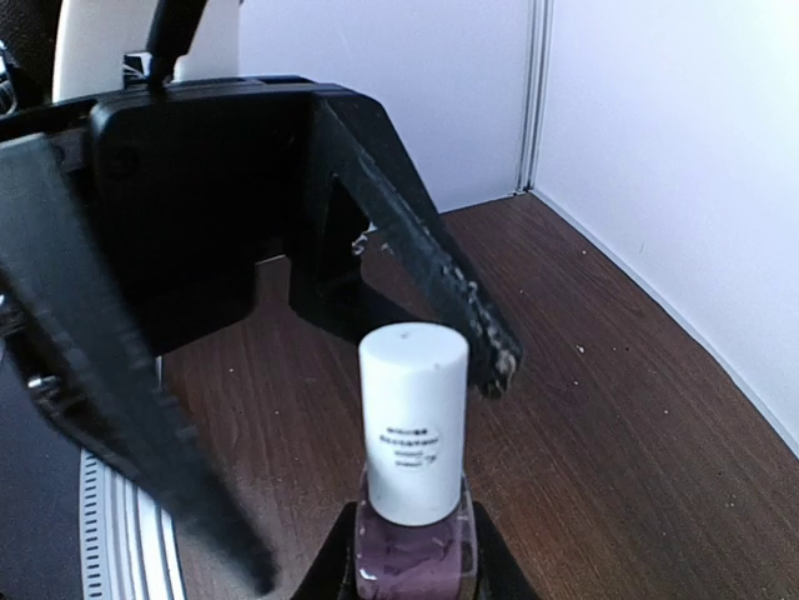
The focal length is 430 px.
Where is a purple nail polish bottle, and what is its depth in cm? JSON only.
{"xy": [415, 521], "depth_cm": 6.2}
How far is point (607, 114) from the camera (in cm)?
58.9
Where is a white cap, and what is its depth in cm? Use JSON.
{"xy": [415, 363], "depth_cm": 5.4}
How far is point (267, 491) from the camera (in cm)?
39.2
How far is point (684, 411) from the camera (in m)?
0.432
